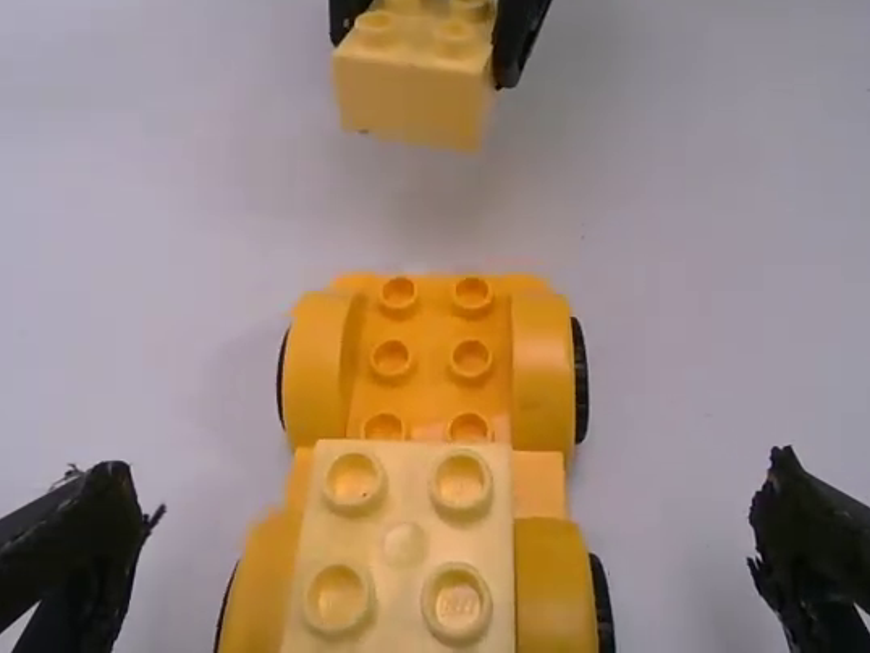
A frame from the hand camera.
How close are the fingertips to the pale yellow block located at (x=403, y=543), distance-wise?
about 0.3 in
